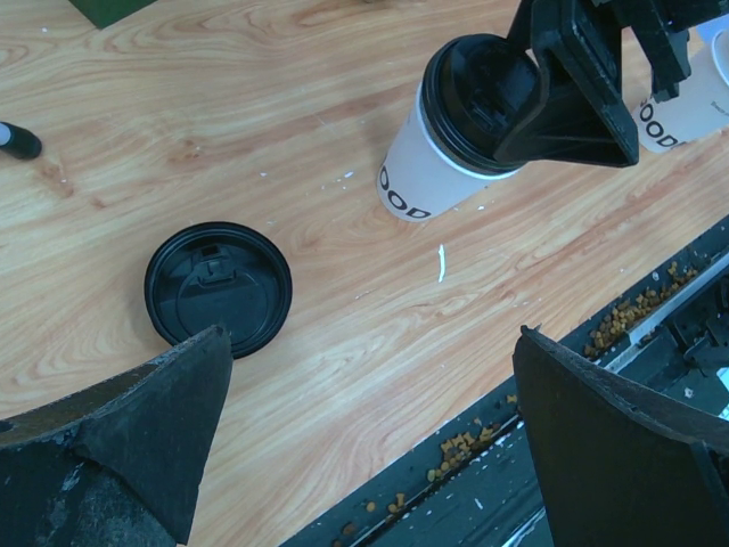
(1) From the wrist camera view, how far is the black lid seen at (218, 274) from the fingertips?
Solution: 8.2 inches.
